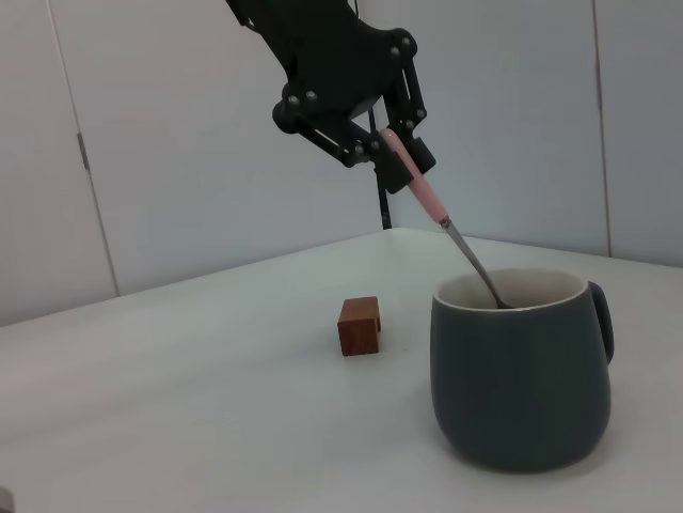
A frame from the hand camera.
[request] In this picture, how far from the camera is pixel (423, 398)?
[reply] Approximately 0.425 m
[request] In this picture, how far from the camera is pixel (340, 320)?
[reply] Approximately 0.511 m
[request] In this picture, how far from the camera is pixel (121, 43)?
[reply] Approximately 0.808 m
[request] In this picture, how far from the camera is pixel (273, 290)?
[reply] Approximately 0.753 m
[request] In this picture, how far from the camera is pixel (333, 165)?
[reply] Approximately 0.959 m
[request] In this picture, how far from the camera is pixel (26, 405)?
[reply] Approximately 0.512 m
